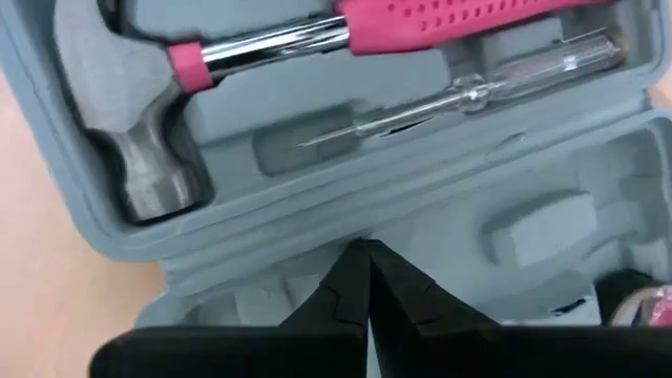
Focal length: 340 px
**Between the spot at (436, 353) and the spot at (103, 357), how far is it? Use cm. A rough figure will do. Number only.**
4

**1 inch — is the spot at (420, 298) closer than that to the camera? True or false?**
false

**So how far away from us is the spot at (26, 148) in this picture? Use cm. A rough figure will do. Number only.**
10

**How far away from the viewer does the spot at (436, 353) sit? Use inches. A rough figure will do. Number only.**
2

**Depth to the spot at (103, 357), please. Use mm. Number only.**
35

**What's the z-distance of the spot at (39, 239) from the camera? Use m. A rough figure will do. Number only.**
0.10

